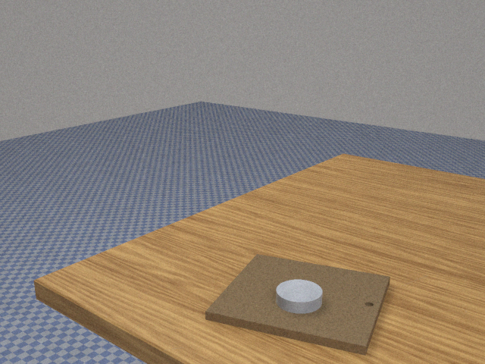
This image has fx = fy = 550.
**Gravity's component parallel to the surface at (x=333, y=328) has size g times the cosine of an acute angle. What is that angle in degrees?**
90 degrees

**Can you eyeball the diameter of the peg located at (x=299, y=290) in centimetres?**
5.2 cm

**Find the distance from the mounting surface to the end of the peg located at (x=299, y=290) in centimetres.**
1.4 cm

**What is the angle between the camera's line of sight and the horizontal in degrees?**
18 degrees

